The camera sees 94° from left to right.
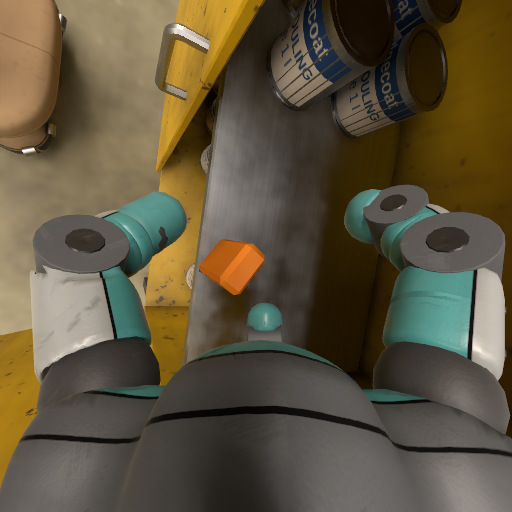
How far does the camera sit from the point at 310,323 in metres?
0.467

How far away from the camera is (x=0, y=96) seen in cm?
61.4

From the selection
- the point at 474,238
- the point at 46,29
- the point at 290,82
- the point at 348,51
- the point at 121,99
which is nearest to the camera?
the point at 474,238

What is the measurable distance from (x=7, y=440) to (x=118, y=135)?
3.270ft

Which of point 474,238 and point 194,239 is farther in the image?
point 194,239

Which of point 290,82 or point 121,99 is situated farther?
point 121,99

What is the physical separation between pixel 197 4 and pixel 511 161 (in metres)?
0.542

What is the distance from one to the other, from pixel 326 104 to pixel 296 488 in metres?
0.509

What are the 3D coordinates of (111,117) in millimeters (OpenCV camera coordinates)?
(-569, -545, 939)

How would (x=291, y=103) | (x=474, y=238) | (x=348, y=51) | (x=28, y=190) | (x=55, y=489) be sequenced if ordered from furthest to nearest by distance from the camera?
(x=28, y=190), (x=291, y=103), (x=348, y=51), (x=474, y=238), (x=55, y=489)

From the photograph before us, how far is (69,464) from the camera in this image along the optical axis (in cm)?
3.8

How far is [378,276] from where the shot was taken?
1.761ft

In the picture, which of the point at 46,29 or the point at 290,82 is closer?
the point at 290,82

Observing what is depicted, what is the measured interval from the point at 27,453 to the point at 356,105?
1.607 ft

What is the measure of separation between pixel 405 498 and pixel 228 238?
1.138 ft

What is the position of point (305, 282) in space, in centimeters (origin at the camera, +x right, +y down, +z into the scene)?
(9.3, 5.0, 44.8)

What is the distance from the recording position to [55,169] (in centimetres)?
87.9

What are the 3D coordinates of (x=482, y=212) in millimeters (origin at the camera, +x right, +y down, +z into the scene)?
(370, -71, 390)

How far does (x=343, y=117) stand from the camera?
419 mm

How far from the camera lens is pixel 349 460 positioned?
0.026 metres

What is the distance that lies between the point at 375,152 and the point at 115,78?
102.5 cm

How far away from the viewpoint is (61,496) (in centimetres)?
3.6

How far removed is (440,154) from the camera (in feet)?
1.485
